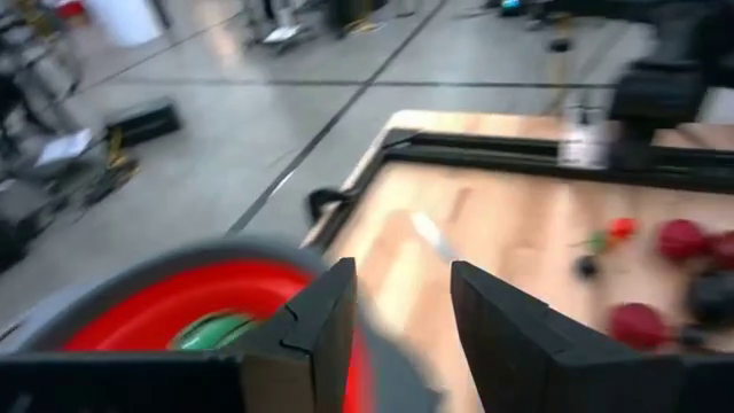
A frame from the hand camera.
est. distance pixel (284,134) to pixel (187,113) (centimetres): 115
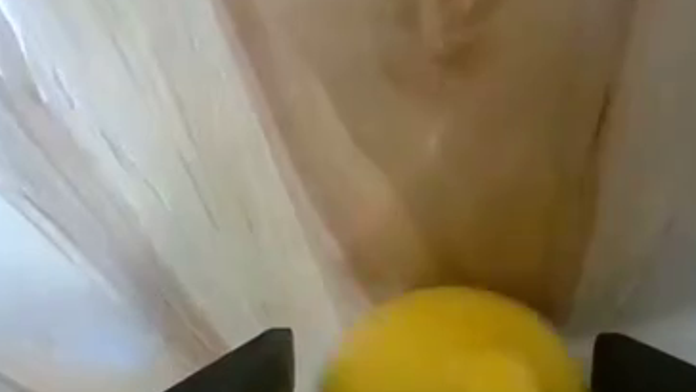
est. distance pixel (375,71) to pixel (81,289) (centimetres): 7
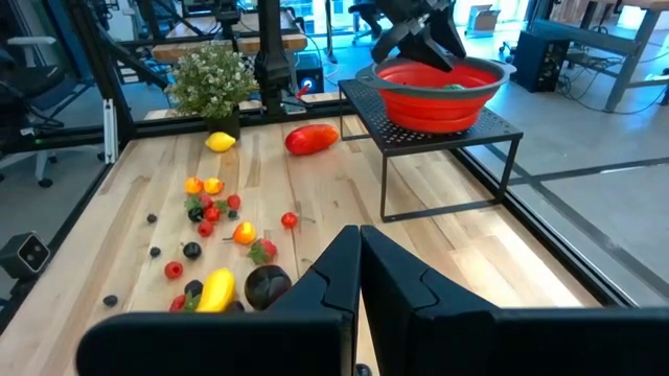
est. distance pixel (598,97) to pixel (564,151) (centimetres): 105
